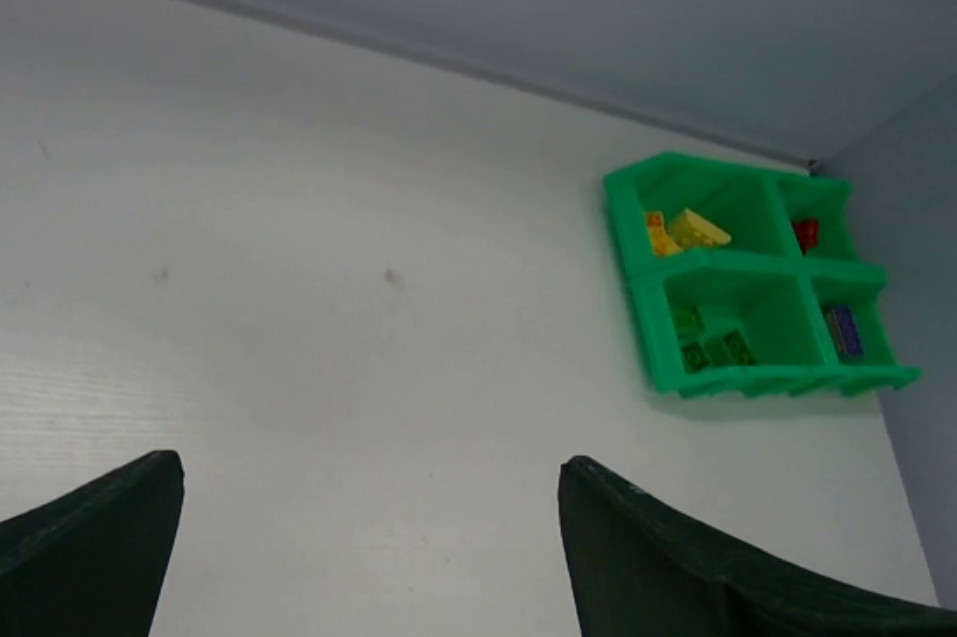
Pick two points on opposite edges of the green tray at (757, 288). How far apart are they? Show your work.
Actual span ≈ 24.8 cm
Edges: (731, 164), (789, 394)
Apparent span = sqrt((789 - 731)^2 + (394 - 164)^2) = 237 px
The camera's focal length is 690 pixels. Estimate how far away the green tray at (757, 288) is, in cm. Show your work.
Distance from the camera = focal length * actual span / apparent span = 690 * 24.8 / 237 = 72.2 cm
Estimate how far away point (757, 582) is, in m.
0.079
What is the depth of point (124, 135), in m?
0.552
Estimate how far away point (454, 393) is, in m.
0.585
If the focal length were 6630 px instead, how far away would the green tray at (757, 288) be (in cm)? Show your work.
Distance from the camera = focal length * actual span / apparent span = 6630 * 24.8 / 237 = 693.8 cm
